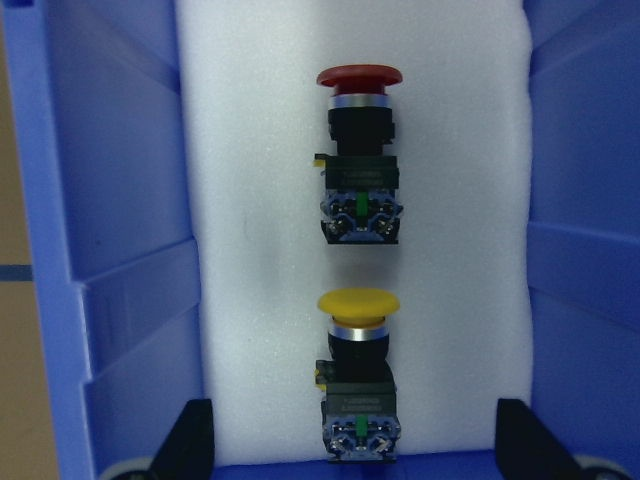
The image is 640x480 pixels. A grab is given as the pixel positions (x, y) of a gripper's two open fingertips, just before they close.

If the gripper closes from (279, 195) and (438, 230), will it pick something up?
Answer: Yes

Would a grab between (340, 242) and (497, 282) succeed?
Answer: No

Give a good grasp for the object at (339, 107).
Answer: [[291, 163], [413, 162]]

